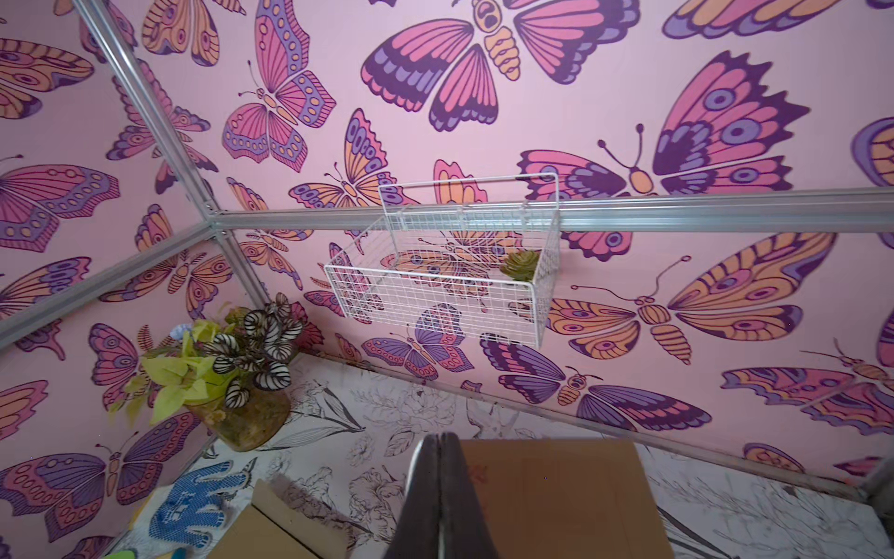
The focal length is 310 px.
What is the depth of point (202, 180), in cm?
71.4
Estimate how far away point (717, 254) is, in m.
0.379
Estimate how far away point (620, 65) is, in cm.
33.0
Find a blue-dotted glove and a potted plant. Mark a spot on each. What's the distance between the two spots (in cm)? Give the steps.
Blue-dotted glove: at (191, 509), depth: about 59.7 cm
Potted plant: at (221, 371), depth: about 54.7 cm
Offset across the image: about 27.5 cm
Depth offset = 59.7 - 54.7 = 5.0 cm
Total distance = sqrt(offset across the image^2 + depth offset^2) = sqrt(27.5^2 + 5.0^2) = 28.0 cm
